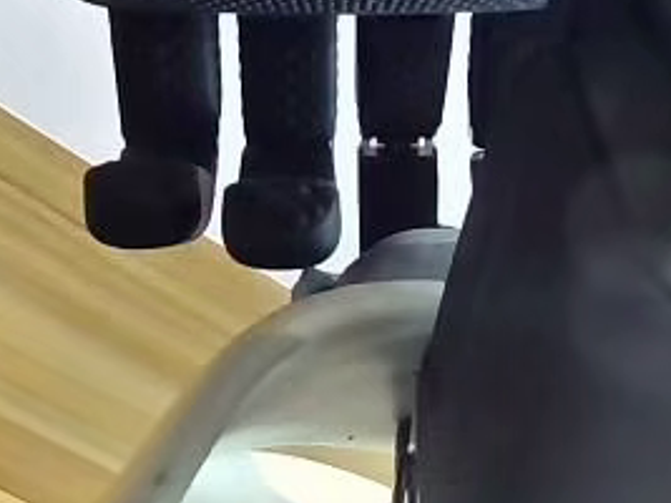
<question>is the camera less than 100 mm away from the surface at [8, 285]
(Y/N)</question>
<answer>N.</answer>
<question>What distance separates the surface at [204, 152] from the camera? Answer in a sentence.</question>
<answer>Relative to the camera, the surface at [204, 152] sits at a depth of 121 mm.</answer>
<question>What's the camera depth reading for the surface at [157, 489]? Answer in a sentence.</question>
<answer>Relative to the camera, the surface at [157, 489] sits at a depth of 92 mm.</answer>
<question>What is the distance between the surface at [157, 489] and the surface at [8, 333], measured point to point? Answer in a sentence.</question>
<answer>The distance separating the surface at [157, 489] and the surface at [8, 333] is roughly 77 mm.</answer>
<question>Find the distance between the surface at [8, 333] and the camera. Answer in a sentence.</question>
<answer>The estimated depth of the surface at [8, 333] from the camera is 154 mm.</answer>
